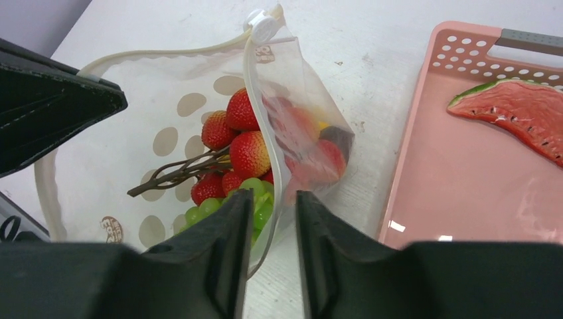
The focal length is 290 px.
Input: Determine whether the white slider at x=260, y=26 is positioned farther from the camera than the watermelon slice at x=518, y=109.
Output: No.
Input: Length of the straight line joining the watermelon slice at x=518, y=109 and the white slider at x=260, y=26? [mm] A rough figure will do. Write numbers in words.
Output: Three hundred thirty-five millimetres.
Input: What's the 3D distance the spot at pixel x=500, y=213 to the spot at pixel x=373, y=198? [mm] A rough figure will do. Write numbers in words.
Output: One hundred forty-one millimetres.
